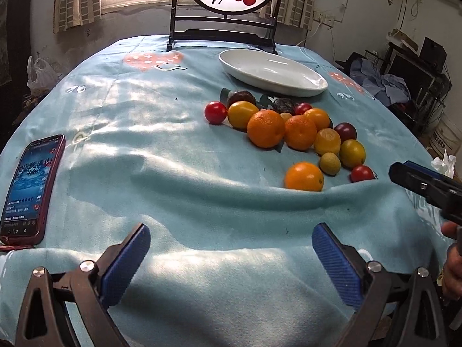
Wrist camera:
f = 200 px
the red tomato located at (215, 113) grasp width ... 2.9 cm
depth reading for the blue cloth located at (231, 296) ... 10.6 cm
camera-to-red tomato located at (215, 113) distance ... 25.1 cm
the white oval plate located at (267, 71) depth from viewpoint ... 44.6 cm
